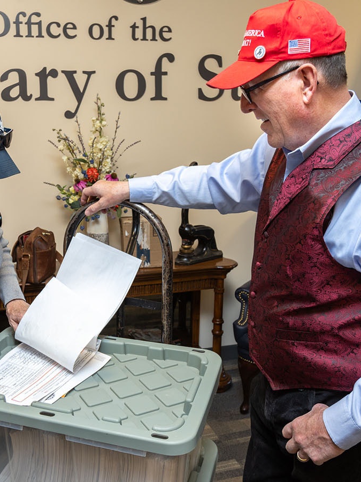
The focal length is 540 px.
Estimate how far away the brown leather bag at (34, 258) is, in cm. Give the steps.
Edges: (25, 231), (46, 282)
Actual span ≈ 25.4 cm
Span in pixels = sqrt((46 - 25)^2 + (282 - 231)^2) = 55 px
Depth = focal length * actual span / span in pixels = 540 * 25.4 / 55 = 249.4 cm
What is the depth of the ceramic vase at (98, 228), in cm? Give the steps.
Edges: (106, 213), (106, 244)
Actual span ≈ 15.8 cm
Span in pixels = 244 - 213 = 31 px
Depth = focal length * actual span / span in pixels = 540 * 15.8 / 31 = 275.2 cm
